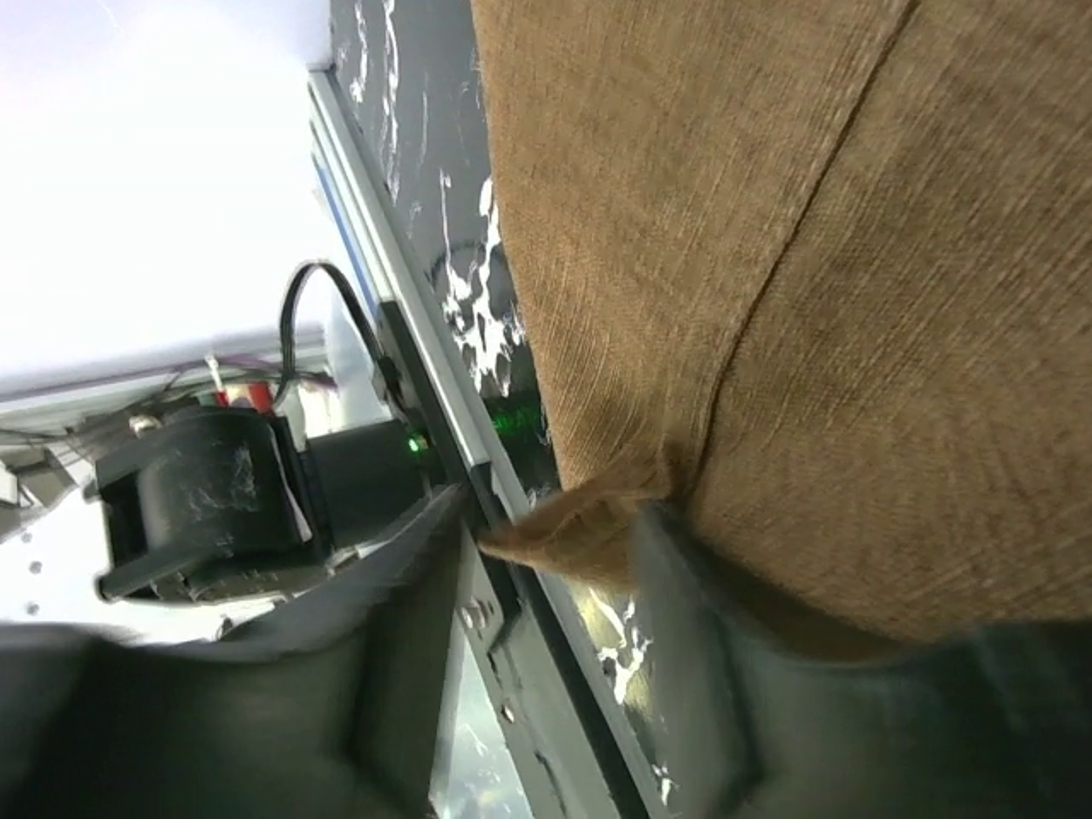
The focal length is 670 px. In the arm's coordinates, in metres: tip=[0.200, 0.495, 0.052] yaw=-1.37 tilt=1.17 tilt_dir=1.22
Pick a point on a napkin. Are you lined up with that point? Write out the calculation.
Napkin: at (770, 256)
Where the gripper would land if it went straight down: (574, 496)
Offset right in the image ≈ 0.038 m
Offset up in the image ≈ 0.058 m
Image right, in the arm's axes = (cos(yaw), sin(yaw)) = (cos(-1.37), sin(-1.37)) = (0.199, -0.980)
Image up, in the arm's axes = (-sin(yaw), cos(yaw)) = (0.980, 0.199)
Move = offset right * image right + offset up * image up = 0.038 * (0.199, -0.980) + 0.058 * (0.980, 0.199) = (0.064, -0.026) m
Goal = tip + move = (0.200, 0.495) + (0.064, -0.026) = (0.264, 0.469) m
Distance to move = sqrt(0.064^2 + (-0.026)^2) = 0.069 m
Lined up (within 0.02 m)? 0.069 >= 0.02, so no
